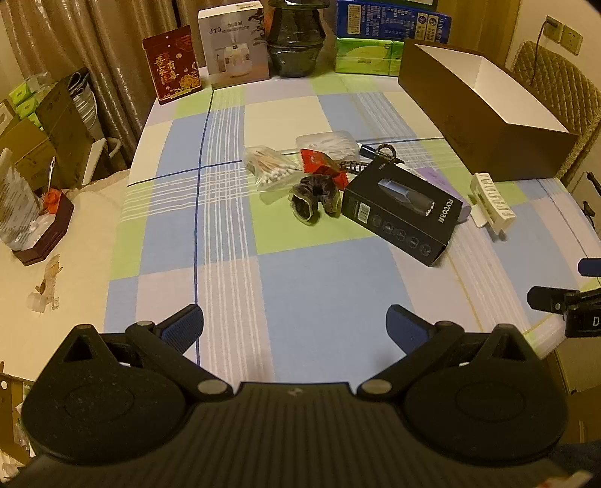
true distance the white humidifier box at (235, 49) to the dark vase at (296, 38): 128 mm
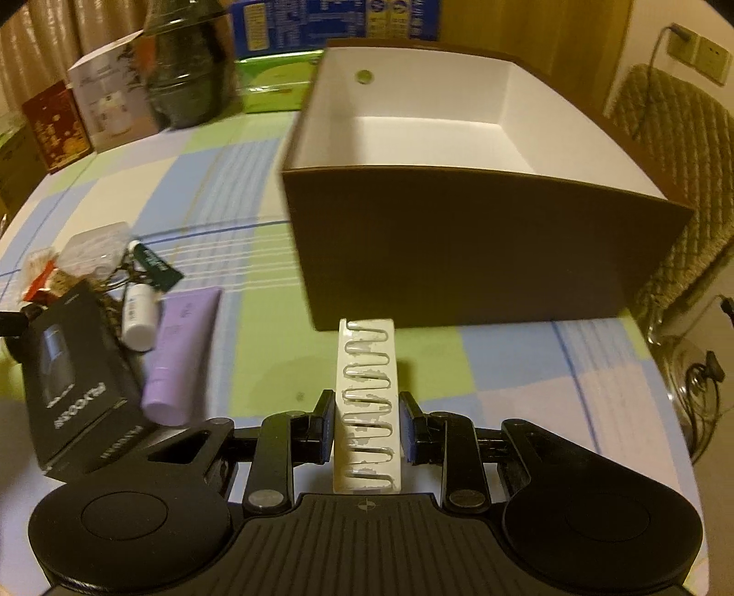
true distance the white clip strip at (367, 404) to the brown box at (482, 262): 96 mm
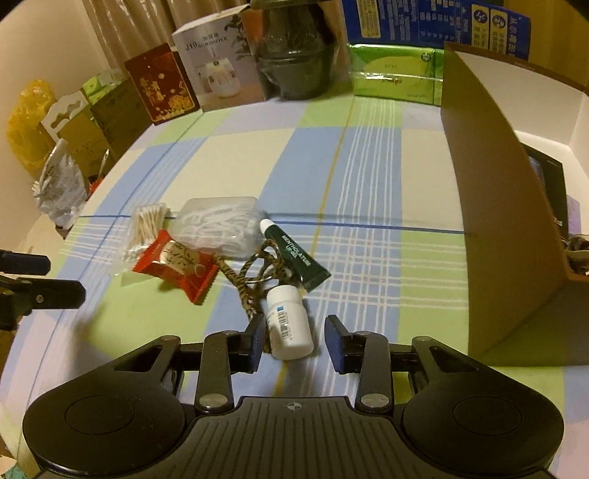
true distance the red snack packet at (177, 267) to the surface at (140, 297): 65 mm
